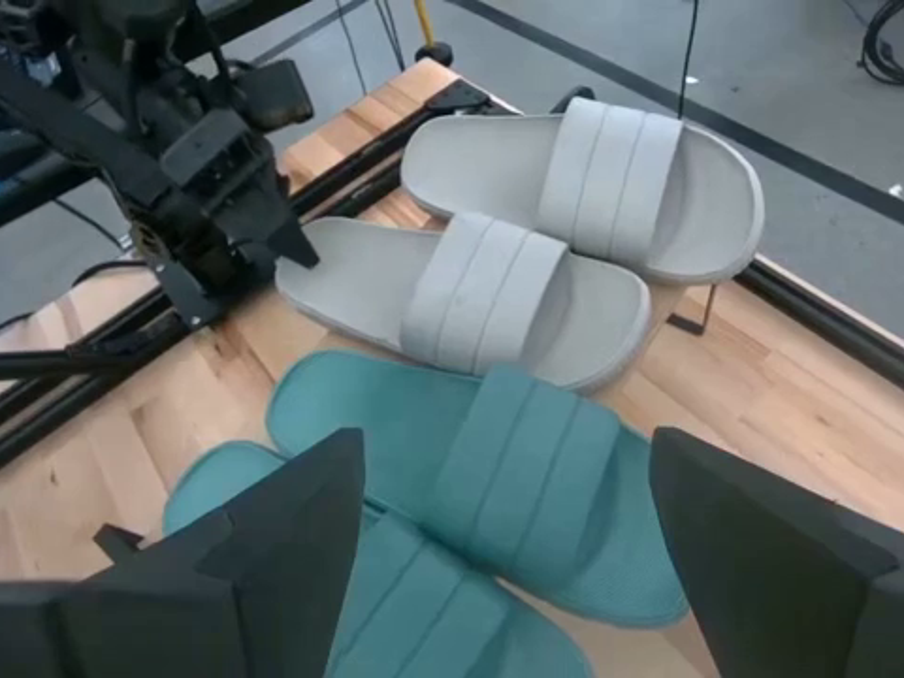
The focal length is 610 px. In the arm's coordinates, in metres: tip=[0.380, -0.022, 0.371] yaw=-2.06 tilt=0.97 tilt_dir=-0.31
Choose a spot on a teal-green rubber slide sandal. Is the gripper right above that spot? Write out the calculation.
Teal-green rubber slide sandal: pixel (507, 462)
Where the gripper would land: (619, 670)
Offset right in the picture ≈ -0.033 m
Offset up in the picture ≈ 0.071 m
Picture right, in the arm's axes = (cos(yaw), sin(yaw)) = (cos(-2.06), sin(-2.06)) = (-0.470, -0.883)
Picture up, in the arm's axes = (-sin(yaw), cos(yaw)) = (0.883, -0.470)
Move = offset right * picture right + offset up * picture up = -0.033 * (-0.470, -0.883) + 0.071 * (0.883, -0.470) = (0.078, -0.004) m
New position = tip + move = (0.380, -0.022) + (0.078, -0.004) = (0.458, -0.026) m
Length of the move = sqrt(0.078^2 + (-0.004)^2) = 0.078 m
Lined up (within 0.02 m)? 0.078 >= 0.02, so no
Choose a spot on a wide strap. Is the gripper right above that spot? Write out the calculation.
Wide strap: pixel (494, 262)
Where the gripper would land: (619, 670)
Offset right in the picture ≈ -0.033 m
Offset up in the picture ≈ 0.190 m
Picture right, in the arm's axes = (cos(yaw), sin(yaw)) = (cos(-2.06), sin(-2.06)) = (-0.470, -0.883)
Picture up, in the arm's axes = (-sin(yaw), cos(yaw)) = (0.883, -0.470)
Move = offset right * picture right + offset up * picture up = -0.033 * (-0.470, -0.883) + 0.190 * (0.883, -0.470) = (0.183, -0.060) m
New position = tip + move = (0.380, -0.022) + (0.183, -0.060) = (0.563, -0.082) m
Length of the move = sqrt(0.183^2 + (-0.060)^2) = 0.193 m
Lined up (within 0.02 m)? 0.193 >= 0.02, so no
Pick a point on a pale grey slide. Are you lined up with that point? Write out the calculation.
Pale grey slide: pixel (603, 176)
Where the gripper would land: (619, 670)
Offset right in the picture ≈ 0.035 m (measured parallel to the ground, though from here the point appears left of the landing spot)
Offset up in the picture ≈ 0.234 m
Picture right, in the arm's axes = (cos(yaw), sin(yaw)) = (cos(-2.06), sin(-2.06)) = (-0.470, -0.883)
Picture up, in the arm's axes = (-sin(yaw), cos(yaw)) = (0.883, -0.470)
Move = offset right * picture right + offset up * picture up = 0.035 * (-0.470, -0.883) + 0.234 * (0.883, -0.470) = (0.190, -0.141) m
New position = tip + move = (0.380, -0.022) + (0.190, -0.141) = (0.570, -0.163) m
Length of the move = sqrt(0.190^2 + (-0.141)^2) = 0.237 m
Lined up (within 0.02 m)? 0.237 >= 0.02, so no
